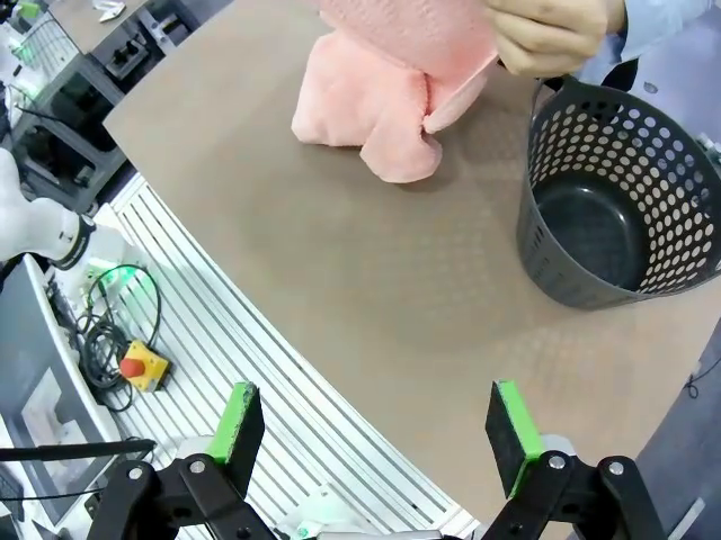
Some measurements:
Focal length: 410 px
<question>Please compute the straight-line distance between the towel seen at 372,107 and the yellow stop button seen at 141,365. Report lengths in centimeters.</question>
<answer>60.6 centimeters</answer>
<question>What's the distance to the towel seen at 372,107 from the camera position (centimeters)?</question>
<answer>55.7 centimeters</answer>
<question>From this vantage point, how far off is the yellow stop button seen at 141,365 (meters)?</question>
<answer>0.675 meters</answer>
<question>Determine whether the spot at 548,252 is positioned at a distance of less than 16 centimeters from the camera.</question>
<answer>no</answer>
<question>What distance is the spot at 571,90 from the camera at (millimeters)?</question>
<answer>366 millimeters</answer>
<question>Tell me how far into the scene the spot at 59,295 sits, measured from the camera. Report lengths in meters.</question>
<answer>0.821 meters</answer>
